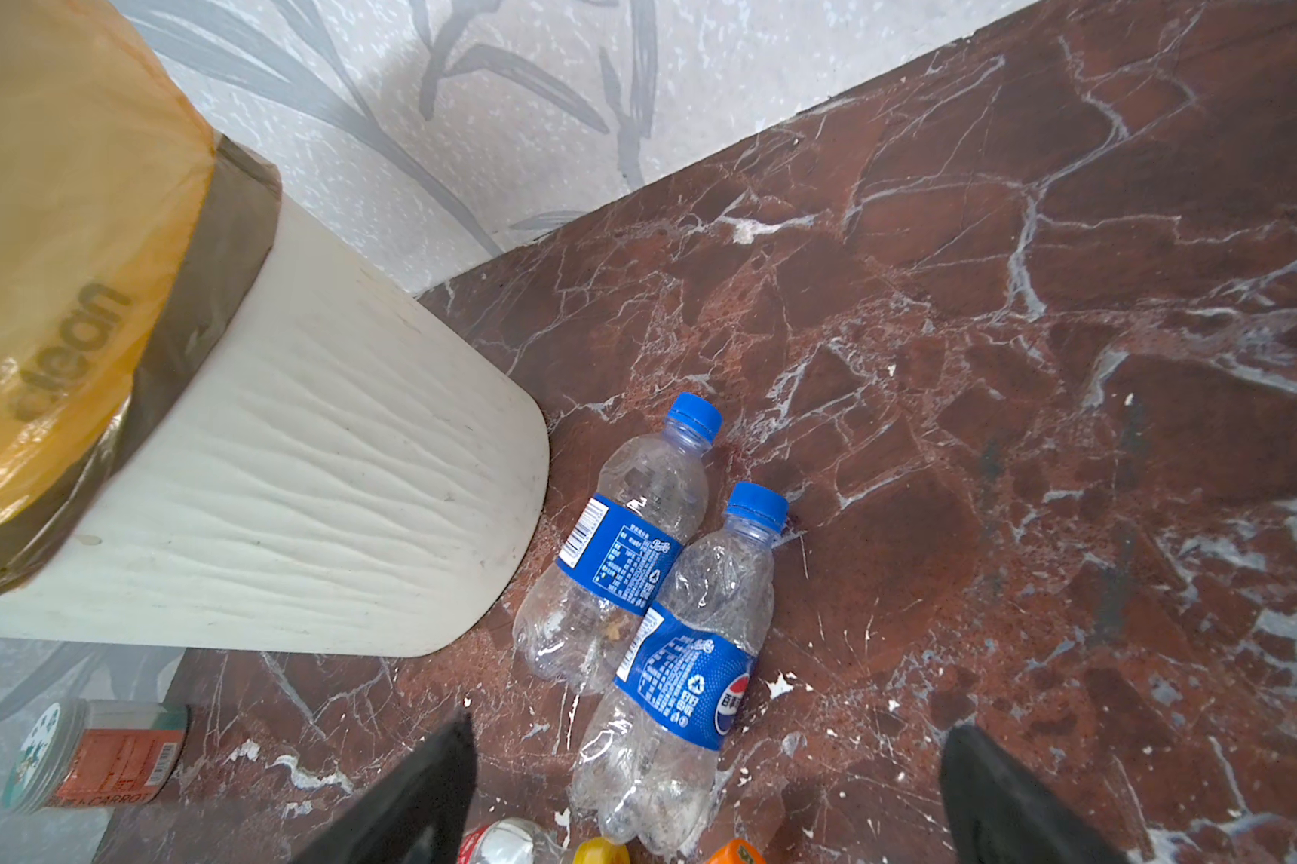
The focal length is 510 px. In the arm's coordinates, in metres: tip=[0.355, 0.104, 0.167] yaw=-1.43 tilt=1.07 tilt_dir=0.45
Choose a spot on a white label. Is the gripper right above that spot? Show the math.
White label: at (596, 510)
Going straight down, the gripper lands at: (878, 755)
Offset right in the picture ≈ -0.112 m
Offset up in the picture ≈ 0.107 m
Picture right, in the arm's axes = (cos(yaw), sin(yaw)) = (cos(-1.43), sin(-1.43)) = (0.140, -0.990)
Picture up, in the arm's axes = (-sin(yaw), cos(yaw)) = (0.990, 0.140)
Move = offset right × picture right + offset up × picture up = -0.112 × (0.140, -0.990) + 0.107 × (0.990, 0.140) = (0.090, 0.126) m
Target = tip + move = (0.355, 0.104) + (0.090, 0.126) = (0.445, 0.230) m
Length of the move = √(0.090² + 0.126²) = 0.155 m
Lined up (within 0.02 m)? 0.155 ≥ 0.02, so no
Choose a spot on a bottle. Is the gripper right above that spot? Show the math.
Bottle: at (586, 601)
Going straight down, the gripper lands at: (878, 755)
Offset right in the picture ≈ -0.117 m
Offset up in the picture ≈ 0.064 m
Picture right, in the arm's axes = (cos(yaw), sin(yaw)) = (cos(-1.43), sin(-1.43)) = (0.140, -0.990)
Picture up, in the arm's axes = (-sin(yaw), cos(yaw)) = (0.990, 0.140)
Move = offset right × picture right + offset up × picture up = -0.117 × (0.140, -0.990) + 0.064 × (0.990, 0.140) = (0.047, 0.125) m
Target = tip + move = (0.355, 0.104) + (0.047, 0.125) = (0.402, 0.229) m
Length of the move = √(0.047² + 0.125²) = 0.134 m
Lined up (within 0.02 m)? 0.134 ≥ 0.02, so no
